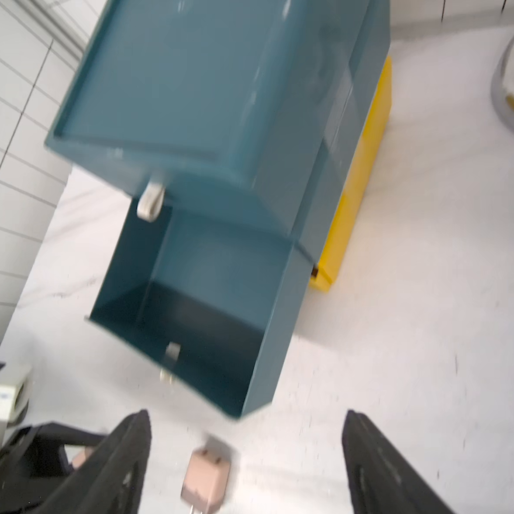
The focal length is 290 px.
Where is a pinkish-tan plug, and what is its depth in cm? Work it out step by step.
Location: (208, 468)
Endpoints: (183, 481), (224, 492)
Size in the image = sqrt((224 - 183)^2 + (492 - 481)^2) = 42 px
Real size ≈ 4.5 cm
Distance from the camera = focal length * real size / size in the image = 290 * 4.5 / 42 = 31.1 cm
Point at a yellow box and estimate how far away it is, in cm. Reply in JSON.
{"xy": [325, 274], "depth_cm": 28.0}
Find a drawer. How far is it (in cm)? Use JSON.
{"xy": [205, 282], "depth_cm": 29.2}
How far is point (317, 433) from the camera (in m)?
0.29
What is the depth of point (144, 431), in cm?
8.7
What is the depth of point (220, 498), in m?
0.31
